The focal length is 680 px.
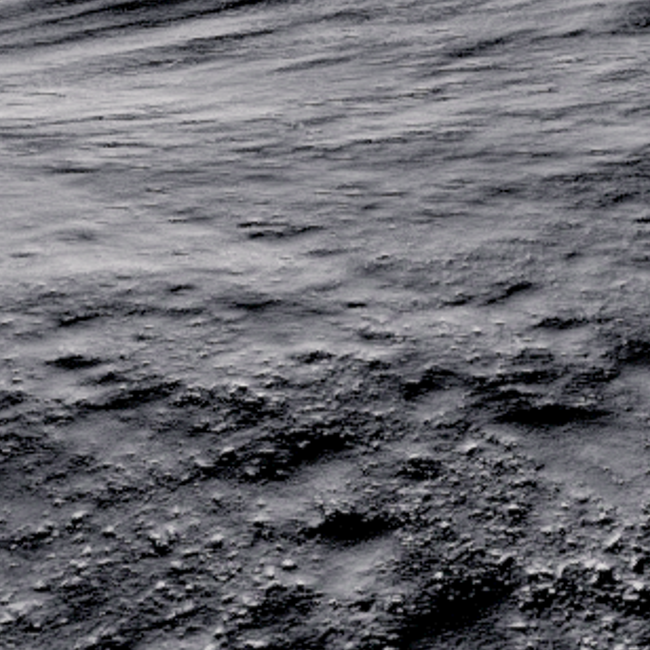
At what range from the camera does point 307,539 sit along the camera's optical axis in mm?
5939

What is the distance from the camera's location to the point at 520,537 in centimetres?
568

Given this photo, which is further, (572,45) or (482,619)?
(572,45)

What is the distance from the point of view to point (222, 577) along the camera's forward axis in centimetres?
570

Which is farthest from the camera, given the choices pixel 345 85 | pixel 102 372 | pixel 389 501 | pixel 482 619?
pixel 345 85

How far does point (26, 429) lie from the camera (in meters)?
7.40

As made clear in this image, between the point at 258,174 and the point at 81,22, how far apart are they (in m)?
62.5

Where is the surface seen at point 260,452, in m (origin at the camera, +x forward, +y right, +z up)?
(6.86, -0.56, -1.19)

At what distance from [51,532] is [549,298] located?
20.9ft

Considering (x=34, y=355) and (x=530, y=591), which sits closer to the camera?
(x=530, y=591)

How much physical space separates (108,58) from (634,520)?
4558 cm

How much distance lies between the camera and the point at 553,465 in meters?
6.34

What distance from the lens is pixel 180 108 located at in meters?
23.7

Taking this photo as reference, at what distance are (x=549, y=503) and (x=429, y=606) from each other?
4.86 ft

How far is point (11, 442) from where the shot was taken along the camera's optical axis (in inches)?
285

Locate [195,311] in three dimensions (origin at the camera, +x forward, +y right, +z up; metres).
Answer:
(9.45, -1.67, 0.24)

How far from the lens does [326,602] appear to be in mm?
5416

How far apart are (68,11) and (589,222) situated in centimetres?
7982

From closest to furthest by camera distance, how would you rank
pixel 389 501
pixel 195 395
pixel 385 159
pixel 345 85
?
pixel 389 501 → pixel 195 395 → pixel 385 159 → pixel 345 85

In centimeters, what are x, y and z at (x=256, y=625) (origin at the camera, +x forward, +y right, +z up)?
(532, -45, -215)

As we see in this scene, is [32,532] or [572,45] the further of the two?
[572,45]

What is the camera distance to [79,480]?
6727 millimetres

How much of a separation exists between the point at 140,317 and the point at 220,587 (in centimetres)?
458
